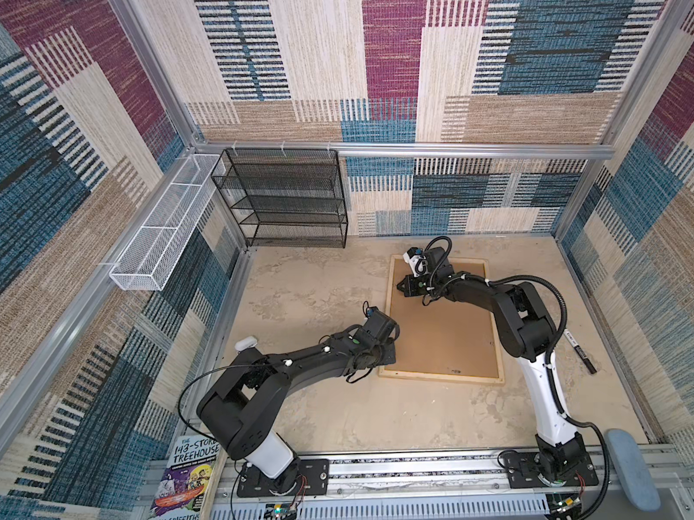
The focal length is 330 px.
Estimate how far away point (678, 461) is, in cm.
77.3
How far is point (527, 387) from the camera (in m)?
0.68
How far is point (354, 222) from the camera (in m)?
1.22
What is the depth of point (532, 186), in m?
1.12
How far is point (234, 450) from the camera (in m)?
0.43
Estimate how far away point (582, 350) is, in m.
0.94
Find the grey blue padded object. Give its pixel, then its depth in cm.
(624, 452), 75.6 cm
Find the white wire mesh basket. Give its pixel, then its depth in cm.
(188, 196), 87.3 cm
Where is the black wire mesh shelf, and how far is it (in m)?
(277, 197), 1.124 m
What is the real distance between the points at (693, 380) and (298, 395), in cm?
92.8
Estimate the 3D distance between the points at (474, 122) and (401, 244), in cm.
46.3
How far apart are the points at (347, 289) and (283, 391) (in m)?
0.64
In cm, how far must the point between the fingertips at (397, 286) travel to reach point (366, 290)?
10.5
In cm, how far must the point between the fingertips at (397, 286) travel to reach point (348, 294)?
16.4
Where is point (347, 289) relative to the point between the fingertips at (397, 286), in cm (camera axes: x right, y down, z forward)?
-16.5, 1.0, 2.3
